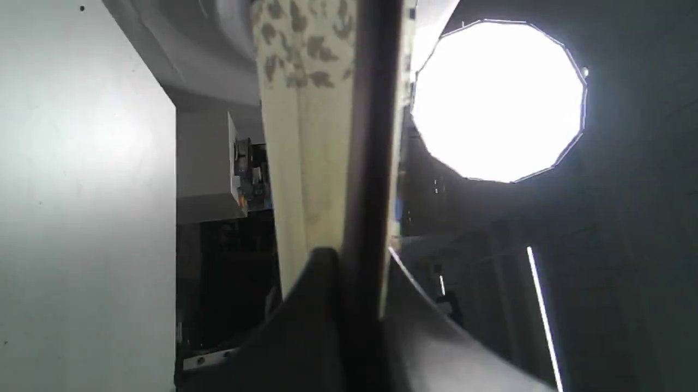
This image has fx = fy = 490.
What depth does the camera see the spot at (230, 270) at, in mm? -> Depth: 4032 mm.
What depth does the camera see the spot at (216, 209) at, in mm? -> Depth: 2567 mm.
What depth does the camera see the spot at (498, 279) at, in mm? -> Depth: 5143 mm.
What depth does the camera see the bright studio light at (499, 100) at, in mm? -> Depth: 3090 mm.
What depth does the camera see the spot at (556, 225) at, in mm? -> Depth: 4710 mm.
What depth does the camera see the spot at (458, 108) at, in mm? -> Depth: 3131 mm.
